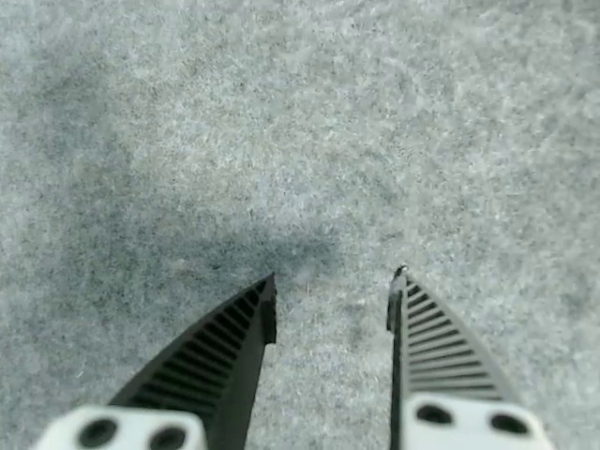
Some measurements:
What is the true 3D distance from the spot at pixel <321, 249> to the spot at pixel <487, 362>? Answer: 0.079 m
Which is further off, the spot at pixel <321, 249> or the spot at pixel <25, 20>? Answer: the spot at pixel <25, 20>
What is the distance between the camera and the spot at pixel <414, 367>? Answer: 0.087 m
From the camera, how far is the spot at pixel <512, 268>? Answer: 0.145 m
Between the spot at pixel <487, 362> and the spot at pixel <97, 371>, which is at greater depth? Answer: the spot at pixel <97, 371>
